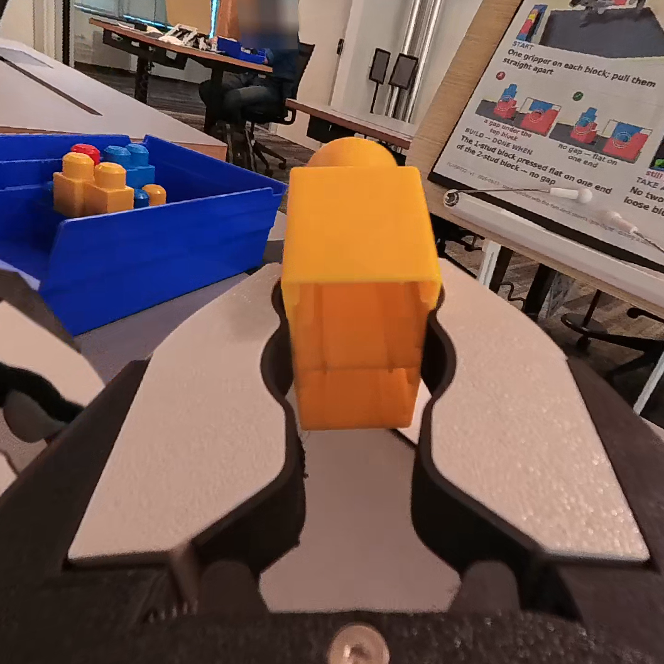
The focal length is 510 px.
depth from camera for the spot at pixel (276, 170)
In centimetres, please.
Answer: 431.9 centimetres
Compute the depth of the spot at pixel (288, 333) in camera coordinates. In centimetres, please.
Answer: 10.8 centimetres
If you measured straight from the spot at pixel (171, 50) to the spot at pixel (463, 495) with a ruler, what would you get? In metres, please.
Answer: 3.462 metres
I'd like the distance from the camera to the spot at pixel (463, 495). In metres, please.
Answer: 0.070 metres
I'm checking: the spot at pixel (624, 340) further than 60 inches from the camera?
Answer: Yes
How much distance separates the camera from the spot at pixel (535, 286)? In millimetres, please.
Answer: 1943 millimetres
